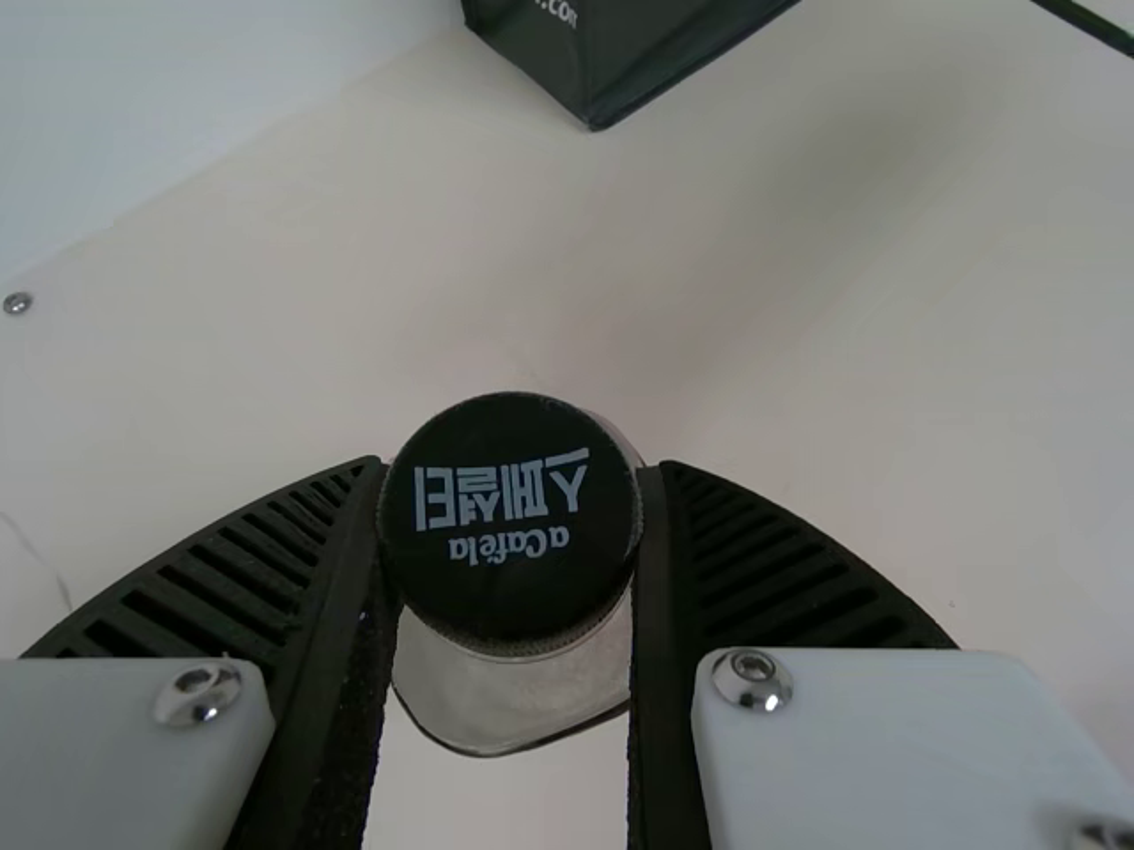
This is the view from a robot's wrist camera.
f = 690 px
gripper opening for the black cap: 38 mm
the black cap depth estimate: 104 mm
